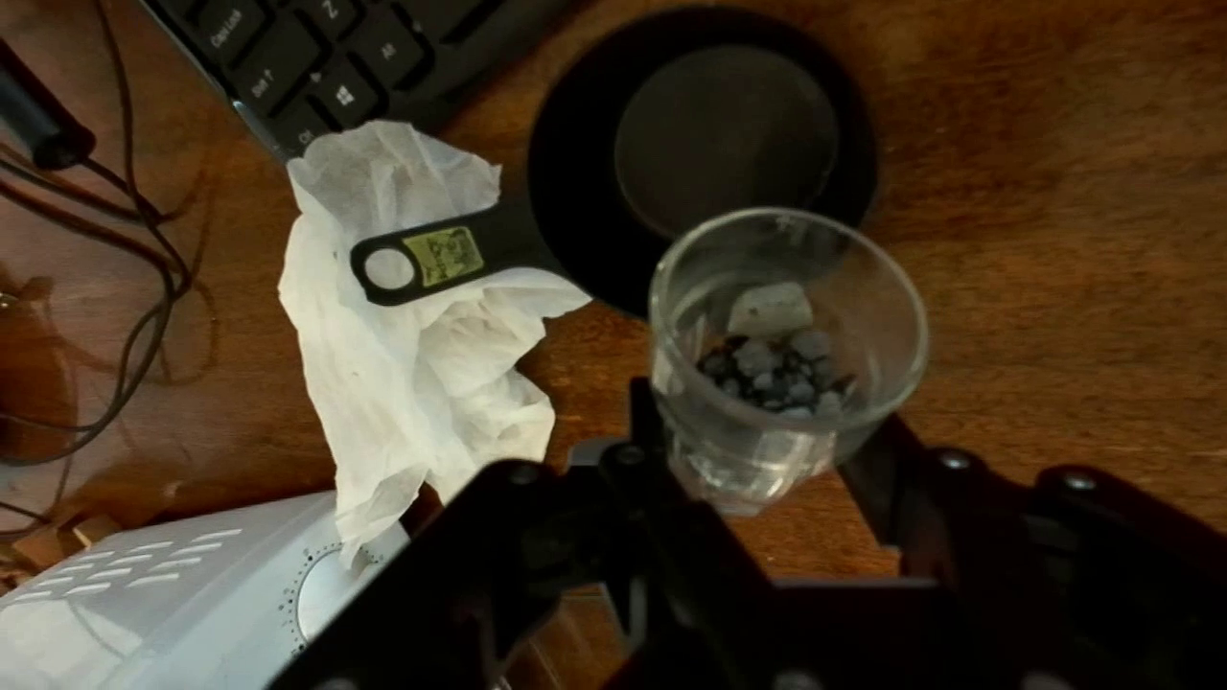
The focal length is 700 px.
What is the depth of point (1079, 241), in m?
0.183
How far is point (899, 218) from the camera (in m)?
0.195
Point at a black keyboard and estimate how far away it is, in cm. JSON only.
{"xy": [321, 65], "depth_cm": 21.7}
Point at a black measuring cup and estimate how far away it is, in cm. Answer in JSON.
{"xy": [705, 123], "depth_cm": 19.8}
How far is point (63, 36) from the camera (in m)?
0.270
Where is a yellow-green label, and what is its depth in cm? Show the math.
Location: (445, 247)
Edges: (436, 231), (452, 278)
Apparent span = sqrt((452 - 436)^2 + (278 - 231)^2) = 50 px
True span: about 1.4 cm
Depth = focal length * true span / apparent span = 700 * 1.4 / 50 = 19.6 cm
